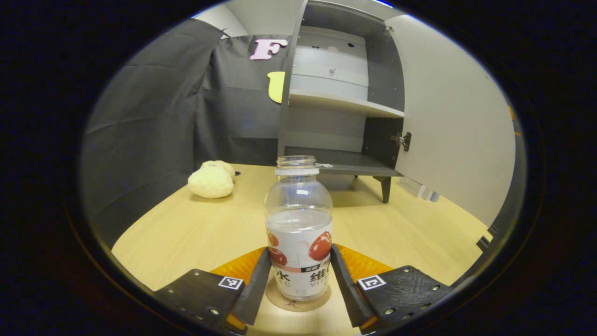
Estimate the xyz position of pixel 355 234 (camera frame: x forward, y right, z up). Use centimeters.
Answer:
(30.5, 13.8, -17.6)

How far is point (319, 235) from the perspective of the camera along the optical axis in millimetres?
107

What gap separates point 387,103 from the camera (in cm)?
43.5

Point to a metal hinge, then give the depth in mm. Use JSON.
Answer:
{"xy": [403, 140], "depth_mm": 349}

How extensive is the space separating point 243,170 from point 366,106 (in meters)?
0.61

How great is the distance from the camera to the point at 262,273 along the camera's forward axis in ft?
0.31

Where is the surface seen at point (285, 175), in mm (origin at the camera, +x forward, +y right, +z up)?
(120, -9, -5)

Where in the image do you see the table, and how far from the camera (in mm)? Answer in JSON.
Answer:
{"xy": [186, 228], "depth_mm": 258}

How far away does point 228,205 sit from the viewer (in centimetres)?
39.0

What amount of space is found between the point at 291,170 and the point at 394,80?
56.4cm

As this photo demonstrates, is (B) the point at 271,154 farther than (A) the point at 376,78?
Yes

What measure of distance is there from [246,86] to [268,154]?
581mm

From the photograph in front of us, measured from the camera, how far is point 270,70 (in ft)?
2.89

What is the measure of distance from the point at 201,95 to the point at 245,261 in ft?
3.76

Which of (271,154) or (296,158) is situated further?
(271,154)

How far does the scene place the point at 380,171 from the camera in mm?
368

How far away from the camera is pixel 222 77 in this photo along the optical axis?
777mm

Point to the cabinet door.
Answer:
(447, 121)

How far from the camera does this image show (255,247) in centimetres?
25.7

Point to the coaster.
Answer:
(299,305)
